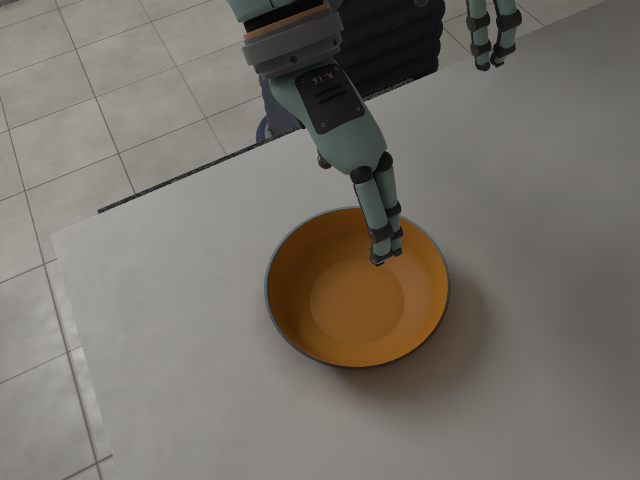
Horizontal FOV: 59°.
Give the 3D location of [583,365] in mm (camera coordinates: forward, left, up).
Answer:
(564, -262, -125)

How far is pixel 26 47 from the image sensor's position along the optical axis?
2142 millimetres

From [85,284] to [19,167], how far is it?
135.6 cm

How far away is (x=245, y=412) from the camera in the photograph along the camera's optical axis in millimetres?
564

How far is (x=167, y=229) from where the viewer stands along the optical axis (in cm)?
69.6

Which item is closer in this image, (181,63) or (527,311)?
(527,311)

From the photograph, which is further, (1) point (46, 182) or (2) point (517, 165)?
(1) point (46, 182)

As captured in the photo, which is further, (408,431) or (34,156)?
(34,156)

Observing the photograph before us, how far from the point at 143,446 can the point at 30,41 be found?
2091 mm

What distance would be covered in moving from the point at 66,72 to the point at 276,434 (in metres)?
1.90

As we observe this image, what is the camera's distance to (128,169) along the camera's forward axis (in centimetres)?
175.8

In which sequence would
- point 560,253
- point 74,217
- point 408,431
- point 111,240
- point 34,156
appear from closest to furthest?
point 408,431, point 560,253, point 111,240, point 74,217, point 34,156

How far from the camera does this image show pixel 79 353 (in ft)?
4.68

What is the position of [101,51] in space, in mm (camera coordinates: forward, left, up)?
(2093, 808, 697)

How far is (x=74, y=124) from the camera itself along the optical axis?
6.197ft

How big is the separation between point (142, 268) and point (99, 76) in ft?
5.21

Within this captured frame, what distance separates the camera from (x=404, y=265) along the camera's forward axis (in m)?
0.63

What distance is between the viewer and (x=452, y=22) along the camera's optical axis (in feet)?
6.66

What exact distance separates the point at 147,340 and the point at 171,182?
232mm

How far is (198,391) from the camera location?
0.58 m

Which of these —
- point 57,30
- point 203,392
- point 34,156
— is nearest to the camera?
point 203,392

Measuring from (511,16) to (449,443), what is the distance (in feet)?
1.23

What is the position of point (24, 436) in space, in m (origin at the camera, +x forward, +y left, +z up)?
(1.321, 0.689, -0.458)
